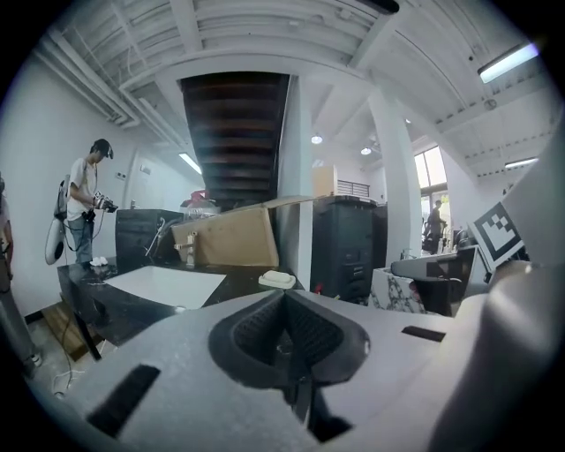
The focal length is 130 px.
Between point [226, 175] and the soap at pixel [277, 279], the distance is 2.26 metres.
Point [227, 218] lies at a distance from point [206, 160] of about 1.93 metres.
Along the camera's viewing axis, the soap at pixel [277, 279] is 0.45 metres out.
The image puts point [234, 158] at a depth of 1.97 metres.
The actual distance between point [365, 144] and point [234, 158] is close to 4.41 metres.
